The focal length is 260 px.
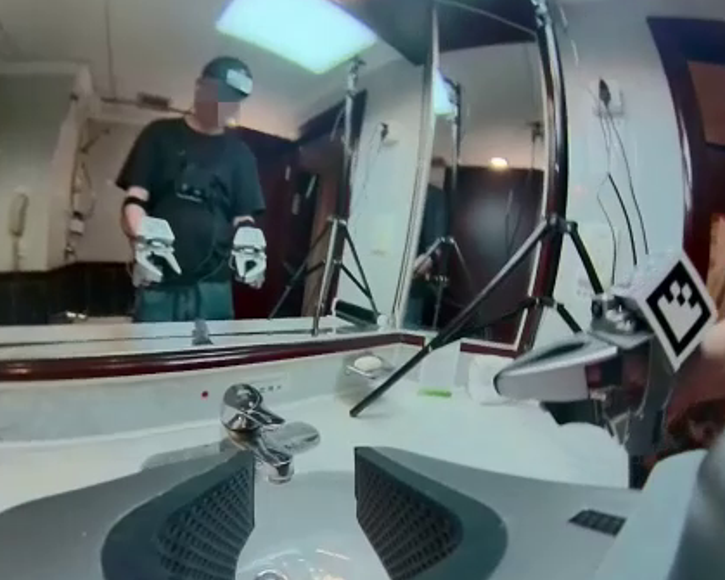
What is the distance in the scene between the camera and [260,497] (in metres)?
0.24

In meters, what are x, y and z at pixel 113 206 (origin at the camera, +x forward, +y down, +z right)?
(1.359, -0.690, -1.785)

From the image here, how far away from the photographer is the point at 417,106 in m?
1.02

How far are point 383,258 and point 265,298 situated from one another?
26.69 inches

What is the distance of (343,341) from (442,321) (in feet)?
1.80

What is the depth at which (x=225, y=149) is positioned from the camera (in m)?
0.81

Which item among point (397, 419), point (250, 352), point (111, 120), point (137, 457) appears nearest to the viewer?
point (137, 457)

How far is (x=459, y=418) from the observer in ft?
1.74

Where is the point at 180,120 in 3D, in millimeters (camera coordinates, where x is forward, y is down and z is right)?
(686, -614, -585)

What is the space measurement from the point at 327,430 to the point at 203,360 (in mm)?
241

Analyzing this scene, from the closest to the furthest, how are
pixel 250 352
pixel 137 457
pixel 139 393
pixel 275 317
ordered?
pixel 137 457 < pixel 139 393 < pixel 250 352 < pixel 275 317

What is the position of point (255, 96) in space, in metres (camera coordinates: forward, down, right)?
(1.519, -1.384, -0.671)

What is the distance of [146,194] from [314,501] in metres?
0.95

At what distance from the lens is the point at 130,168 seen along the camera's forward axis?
61.2 centimetres

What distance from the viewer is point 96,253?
1309mm

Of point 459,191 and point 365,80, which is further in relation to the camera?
point 365,80

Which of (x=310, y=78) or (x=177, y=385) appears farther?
(x=310, y=78)

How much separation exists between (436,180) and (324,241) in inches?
18.69

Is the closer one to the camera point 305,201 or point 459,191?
point 459,191

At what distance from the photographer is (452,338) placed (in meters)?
0.45

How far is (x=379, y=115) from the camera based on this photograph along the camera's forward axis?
1162 millimetres

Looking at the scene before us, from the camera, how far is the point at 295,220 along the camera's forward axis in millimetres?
1856

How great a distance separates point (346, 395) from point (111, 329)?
2.427ft
